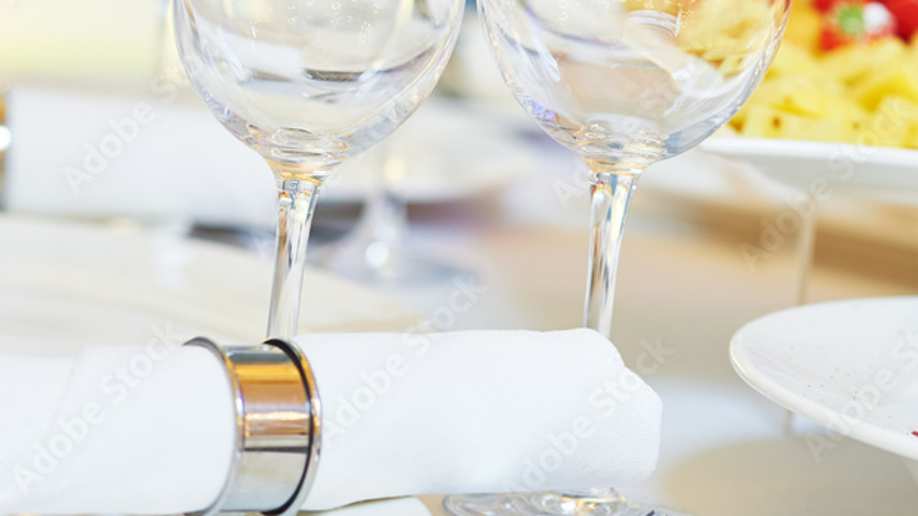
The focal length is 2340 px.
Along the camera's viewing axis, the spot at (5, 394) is 22.2 in out.
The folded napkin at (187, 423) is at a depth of 22.4 in.
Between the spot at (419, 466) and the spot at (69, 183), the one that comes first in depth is the spot at (419, 466).
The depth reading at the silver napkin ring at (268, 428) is 22.8 in.
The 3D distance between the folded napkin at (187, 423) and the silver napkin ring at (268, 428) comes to 0.8 in.
